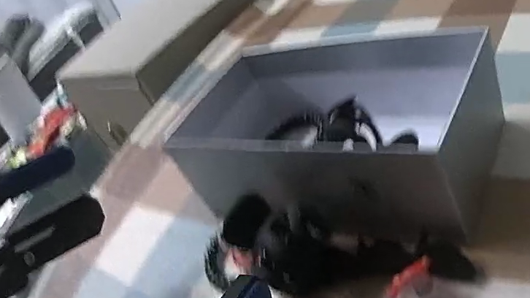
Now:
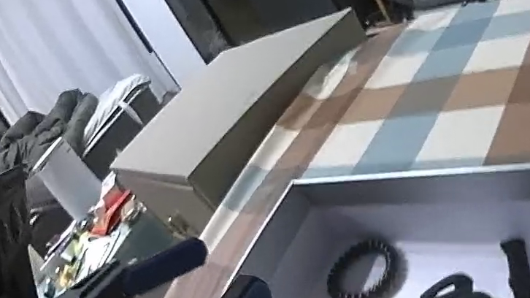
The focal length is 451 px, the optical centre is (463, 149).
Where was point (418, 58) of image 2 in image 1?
out of view
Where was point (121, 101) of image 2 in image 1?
[69, 28]
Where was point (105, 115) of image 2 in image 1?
[51, 41]
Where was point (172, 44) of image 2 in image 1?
out of view
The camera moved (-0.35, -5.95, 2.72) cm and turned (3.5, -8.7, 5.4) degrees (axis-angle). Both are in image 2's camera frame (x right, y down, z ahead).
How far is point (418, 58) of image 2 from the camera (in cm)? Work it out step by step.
Match in image 1: out of view, so can't triangulate
Depth by eye ≈ 52.4 cm
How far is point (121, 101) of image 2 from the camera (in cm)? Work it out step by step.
Match in image 1: (69, 28)
Lens distortion: too large to triangulate
Depth by eye ≈ 138.6 cm
